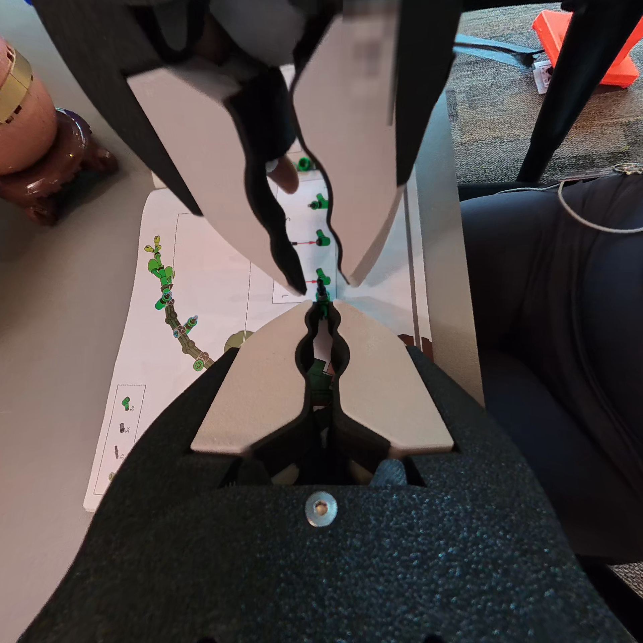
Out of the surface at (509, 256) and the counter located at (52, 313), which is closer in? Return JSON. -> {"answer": "counter located at (52, 313)"}
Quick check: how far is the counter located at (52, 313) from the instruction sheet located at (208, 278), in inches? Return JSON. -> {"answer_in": 4.3}
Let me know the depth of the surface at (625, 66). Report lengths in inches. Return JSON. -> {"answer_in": 35.1}
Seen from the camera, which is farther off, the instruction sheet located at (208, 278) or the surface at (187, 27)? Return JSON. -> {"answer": "instruction sheet located at (208, 278)"}
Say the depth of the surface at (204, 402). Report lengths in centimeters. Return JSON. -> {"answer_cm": 7.6}
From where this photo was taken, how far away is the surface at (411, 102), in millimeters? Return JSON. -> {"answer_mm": 68}
